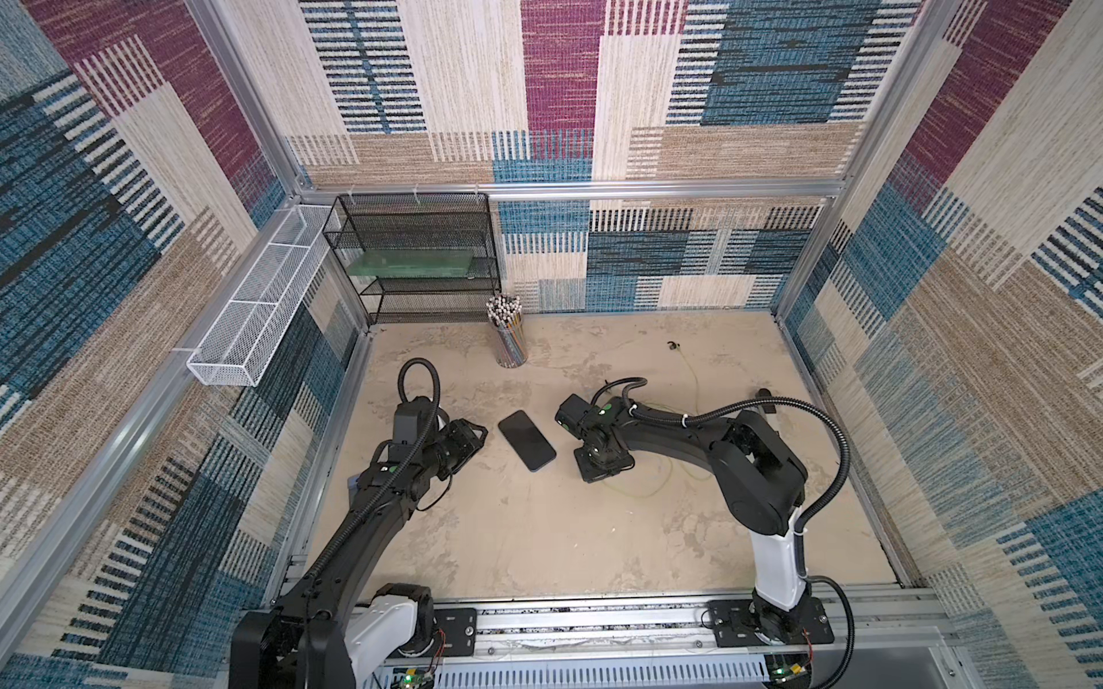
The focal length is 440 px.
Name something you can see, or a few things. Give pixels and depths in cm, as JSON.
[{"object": "black wire shelf rack", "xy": [408, 256], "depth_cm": 107.5}, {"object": "green board on shelf", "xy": [380, 263], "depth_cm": 99.6}]
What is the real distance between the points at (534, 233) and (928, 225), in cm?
77.8
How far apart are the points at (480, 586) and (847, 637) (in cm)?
62.7
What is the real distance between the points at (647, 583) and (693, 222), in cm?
80.7
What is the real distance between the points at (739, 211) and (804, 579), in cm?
78.8
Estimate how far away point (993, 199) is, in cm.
65.3
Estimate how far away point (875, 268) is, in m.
0.902
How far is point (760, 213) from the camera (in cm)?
104.2
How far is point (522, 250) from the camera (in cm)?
111.2
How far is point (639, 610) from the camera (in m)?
0.786
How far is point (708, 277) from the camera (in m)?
1.201
